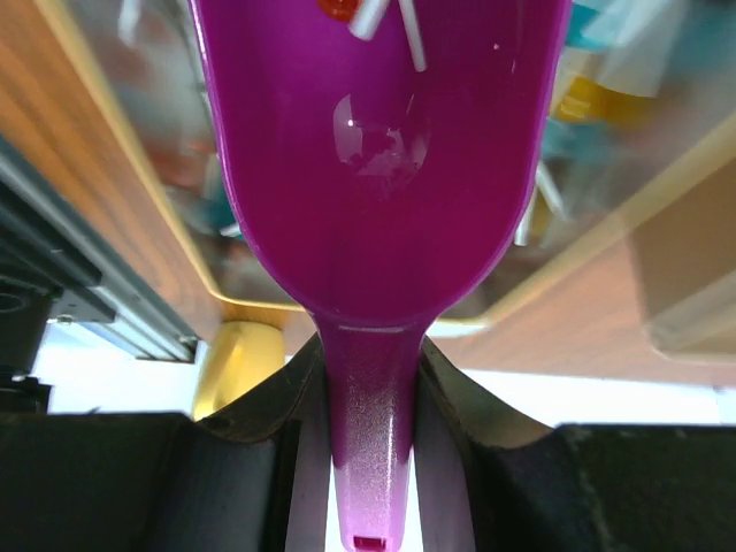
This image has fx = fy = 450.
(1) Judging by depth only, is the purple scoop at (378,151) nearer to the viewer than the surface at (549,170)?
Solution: yes
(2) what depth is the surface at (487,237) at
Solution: 8.8 centimeters
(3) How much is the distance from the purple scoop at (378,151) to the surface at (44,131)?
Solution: 15.3 centimeters
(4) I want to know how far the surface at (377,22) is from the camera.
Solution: 7.9 centimeters
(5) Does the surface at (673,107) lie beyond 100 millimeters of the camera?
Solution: yes
